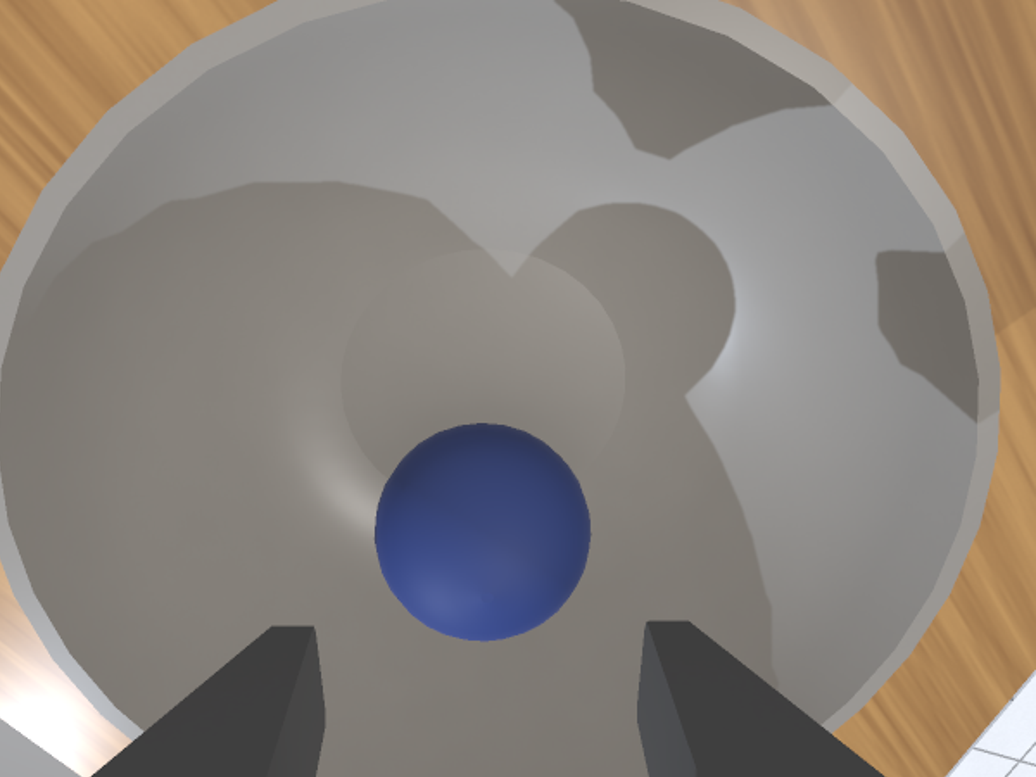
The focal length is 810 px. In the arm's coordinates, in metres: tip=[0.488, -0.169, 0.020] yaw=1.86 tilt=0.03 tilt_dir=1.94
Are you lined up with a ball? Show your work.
Ball: pixel (482, 532)
Where the gripper would land: (476, 586)
Gap right in the image ≈ 0.001 m
Gap up in the image ≈ 0.008 m
Image right, in the arm's axes = (cos(yaw), sin(yaw)) = (cos(1.86), sin(1.86)) = (-0.285, 0.958)
Image up, in the arm's axes = (-sin(yaw), cos(yaw)) = (-0.958, -0.285)
Move = gap right × image right + gap up × image up = 0.001 × (-0.285, 0.958) + 0.008 × (-0.958, -0.285) = (-0.008, -0.001) m
Goal = tip + move = (0.488, -0.169) + (-0.008, -0.001) = (0.480, -0.170) m
Length of the move = √((-0.008)² + (-0.001)²) = 0.008 m
Lined up (within 0.02 m)? 0.008 < 0.02, so yes
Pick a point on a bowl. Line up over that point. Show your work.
Bowl: pixel (520, 280)
Where the gripper would land: (476, 586)
Gap right in the image ≈ 0.010 m
Gap up in the image ≈ 0.039 m
Image right, in the arm's axes = (cos(yaw), sin(yaw)) = (cos(1.86), sin(1.86)) = (-0.285, 0.958)
Image up, in the arm's axes = (-sin(yaw), cos(yaw)) = (-0.958, -0.285)
Move = gap right × image right + gap up × image up = 0.010 × (-0.285, 0.958) + 0.039 × (-0.958, -0.285) = (-0.040, -0.002) m
Goal = tip + move = (0.488, -0.169) + (-0.040, -0.002) = (0.448, -0.171) m
Length of the move = √((-0.040)² + (-0.002)²) = 0.040 m
Lined up to begin with (within 0.02 m)? 0.040 ≥ 0.02, so no
